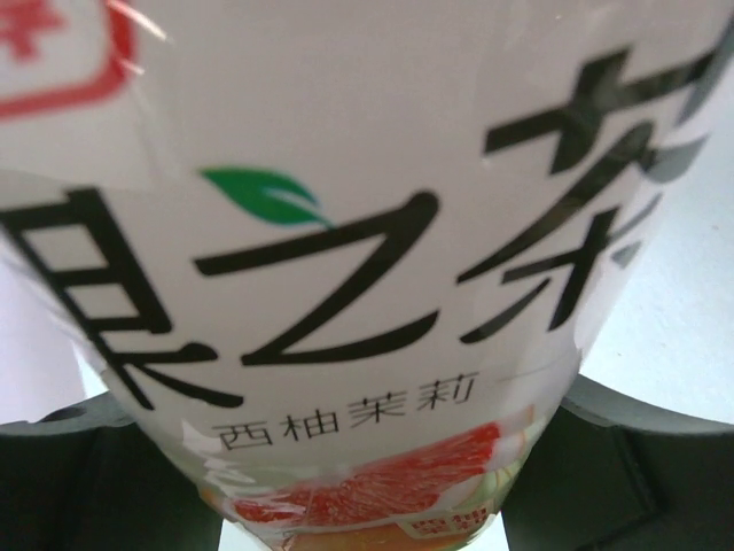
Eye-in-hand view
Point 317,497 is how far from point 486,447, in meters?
0.030 meters.
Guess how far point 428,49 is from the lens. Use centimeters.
4.0 centimeters.
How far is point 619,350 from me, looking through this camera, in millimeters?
269 millimeters.
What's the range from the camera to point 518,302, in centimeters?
5.6 centimeters.
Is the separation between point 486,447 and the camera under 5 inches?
Yes.
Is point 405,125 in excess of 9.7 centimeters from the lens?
No.
